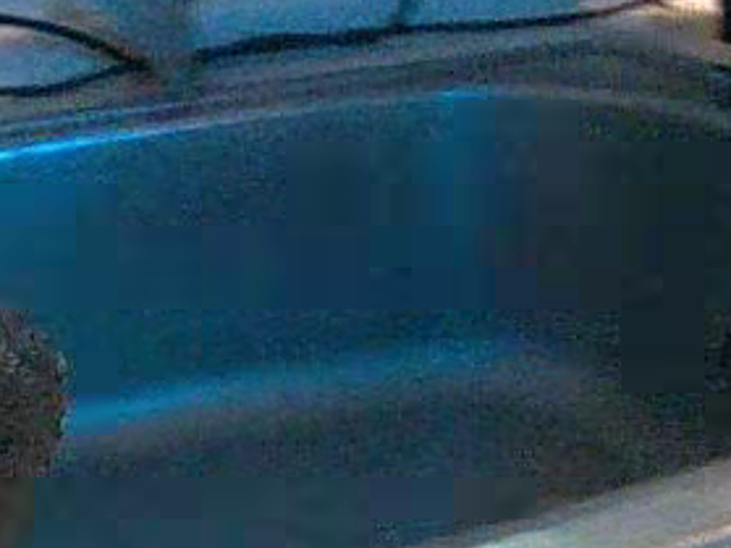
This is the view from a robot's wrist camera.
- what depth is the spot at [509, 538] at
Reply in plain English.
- In camera coordinates, the spot at [509, 538] has a depth of 22.1 cm.
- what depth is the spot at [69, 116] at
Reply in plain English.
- In camera coordinates, the spot at [69, 116] has a depth of 53.3 cm.
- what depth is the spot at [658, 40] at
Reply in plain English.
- In camera coordinates, the spot at [658, 40] has a depth of 62.4 cm.
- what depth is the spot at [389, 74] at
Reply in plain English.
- In camera coordinates, the spot at [389, 74] has a depth of 58.8 cm.
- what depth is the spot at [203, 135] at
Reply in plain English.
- In camera coordinates, the spot at [203, 135] has a depth of 53.7 cm.
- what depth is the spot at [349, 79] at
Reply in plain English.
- In camera coordinates, the spot at [349, 79] has a depth of 58.6 cm.
